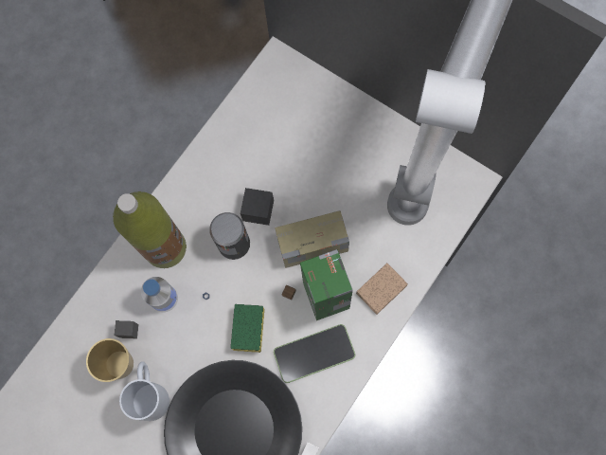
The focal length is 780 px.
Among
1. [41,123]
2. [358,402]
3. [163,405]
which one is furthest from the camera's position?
[41,123]

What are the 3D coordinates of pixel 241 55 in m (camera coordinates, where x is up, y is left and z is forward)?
(0.579, 0.206, 2.612)

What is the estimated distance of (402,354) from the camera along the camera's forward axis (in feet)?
7.655

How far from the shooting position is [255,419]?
148.0cm

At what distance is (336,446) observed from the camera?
7.443 ft

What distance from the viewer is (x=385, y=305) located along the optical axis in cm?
152.0

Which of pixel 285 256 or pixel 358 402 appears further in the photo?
pixel 358 402

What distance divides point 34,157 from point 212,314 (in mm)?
1283

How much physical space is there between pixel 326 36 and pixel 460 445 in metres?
1.310

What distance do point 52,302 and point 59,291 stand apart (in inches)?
1.57

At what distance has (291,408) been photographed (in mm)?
1470

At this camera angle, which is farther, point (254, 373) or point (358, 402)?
point (358, 402)

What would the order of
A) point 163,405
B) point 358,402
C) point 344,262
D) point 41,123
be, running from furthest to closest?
point 41,123
point 358,402
point 344,262
point 163,405

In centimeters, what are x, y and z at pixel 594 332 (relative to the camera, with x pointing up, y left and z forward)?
(-31.5, -87.6, 233.2)

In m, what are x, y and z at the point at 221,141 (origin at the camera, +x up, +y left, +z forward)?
(0.181, 0.173, 1.636)

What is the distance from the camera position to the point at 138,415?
1482 millimetres

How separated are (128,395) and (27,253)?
1164 mm

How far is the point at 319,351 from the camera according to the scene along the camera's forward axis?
1.506 meters

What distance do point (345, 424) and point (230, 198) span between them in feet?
3.196

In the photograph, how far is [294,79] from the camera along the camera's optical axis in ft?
5.474

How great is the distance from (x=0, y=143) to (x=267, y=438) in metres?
1.580

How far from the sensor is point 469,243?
2.417m

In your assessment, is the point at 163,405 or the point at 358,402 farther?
the point at 358,402
